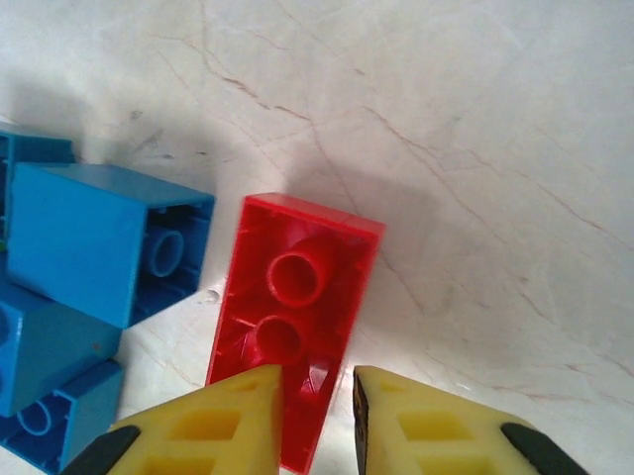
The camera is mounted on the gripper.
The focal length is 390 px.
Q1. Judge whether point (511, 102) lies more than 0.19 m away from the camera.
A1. No

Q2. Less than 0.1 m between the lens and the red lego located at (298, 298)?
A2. Yes

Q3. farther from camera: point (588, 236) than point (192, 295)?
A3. No

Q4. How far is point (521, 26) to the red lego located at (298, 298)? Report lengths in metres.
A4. The direct distance between point (521, 26) and the red lego located at (298, 298) works out to 0.080 m.

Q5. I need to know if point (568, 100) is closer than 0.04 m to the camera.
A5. No

